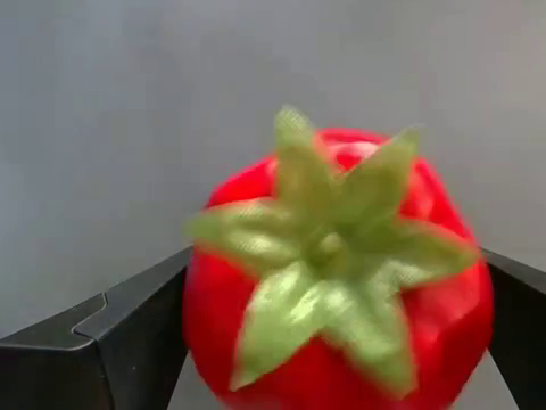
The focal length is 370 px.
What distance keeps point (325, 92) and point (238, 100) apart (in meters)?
0.035

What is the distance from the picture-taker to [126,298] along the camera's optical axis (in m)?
0.075

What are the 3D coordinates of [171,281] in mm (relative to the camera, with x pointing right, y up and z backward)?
(-22, -17, -85)

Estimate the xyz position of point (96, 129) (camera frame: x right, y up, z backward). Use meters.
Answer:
(-0.067, 0.029, -0.147)

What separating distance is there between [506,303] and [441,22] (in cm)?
12.8

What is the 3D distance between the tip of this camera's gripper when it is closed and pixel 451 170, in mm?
67

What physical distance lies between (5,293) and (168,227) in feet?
0.191

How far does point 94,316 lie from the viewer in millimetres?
69

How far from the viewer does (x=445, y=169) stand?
139mm

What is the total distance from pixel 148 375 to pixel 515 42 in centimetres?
18.4

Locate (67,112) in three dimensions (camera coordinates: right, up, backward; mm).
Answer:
(-78, 35, -148)

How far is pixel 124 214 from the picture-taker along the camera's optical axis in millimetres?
139

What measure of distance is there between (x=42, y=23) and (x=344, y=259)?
161 mm

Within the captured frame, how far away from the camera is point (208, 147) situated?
0.472 ft

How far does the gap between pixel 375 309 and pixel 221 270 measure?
3.0cm

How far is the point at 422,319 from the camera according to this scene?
0.216ft

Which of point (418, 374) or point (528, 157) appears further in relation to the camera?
point (528, 157)

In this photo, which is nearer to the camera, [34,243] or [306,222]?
[306,222]

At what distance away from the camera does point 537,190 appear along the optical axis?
0.447 ft

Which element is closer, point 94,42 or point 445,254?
point 445,254

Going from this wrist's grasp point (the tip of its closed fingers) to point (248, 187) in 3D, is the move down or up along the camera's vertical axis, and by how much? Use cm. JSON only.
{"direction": "up", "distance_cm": 2.3}

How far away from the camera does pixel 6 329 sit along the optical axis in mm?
131

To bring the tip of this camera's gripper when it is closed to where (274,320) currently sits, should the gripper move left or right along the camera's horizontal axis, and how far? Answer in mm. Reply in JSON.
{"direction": "left", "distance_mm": 21}

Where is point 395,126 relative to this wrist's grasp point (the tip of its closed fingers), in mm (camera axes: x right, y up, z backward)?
(28, 50, -36)

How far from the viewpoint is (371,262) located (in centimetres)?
6.9
